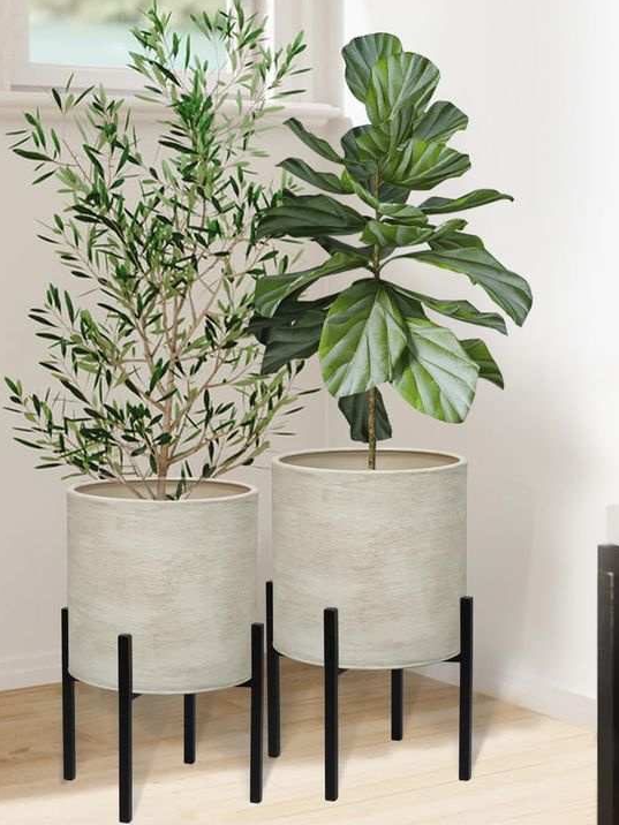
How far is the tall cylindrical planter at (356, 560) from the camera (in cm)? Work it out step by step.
Opposite edges: (360, 449), (360, 670)
True size ≈ 33.2 cm
Size in the image = 670 − 449 = 221 px
Focal length ≈ 1380 px
Depth = focal length × true size ÷ size in the image = 1380 × 33.2 ÷ 221 = 207.3 cm
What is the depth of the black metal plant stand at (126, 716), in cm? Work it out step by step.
Opposite edges: (127, 633), (127, 824)
True size ≈ 28.3 cm
Size in the image = 824 − 633 = 191 px
Depth = focal length × true size ÷ size in the image = 1380 × 28.3 ÷ 191 = 204.5 cm
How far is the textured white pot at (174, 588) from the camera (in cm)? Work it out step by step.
Opposite edges: (204, 481), (204, 692)
True size ≈ 30.4 cm
Size in the image = 692 − 481 = 211 px
Depth = focal length × true size ÷ size in the image = 1380 × 30.4 ÷ 211 = 198.8 cm
